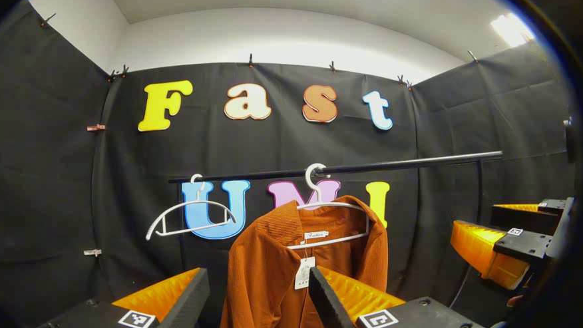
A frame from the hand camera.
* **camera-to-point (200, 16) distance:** 141.2 cm
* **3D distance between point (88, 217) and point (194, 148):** 69.7 cm
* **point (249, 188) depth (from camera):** 94.6 cm
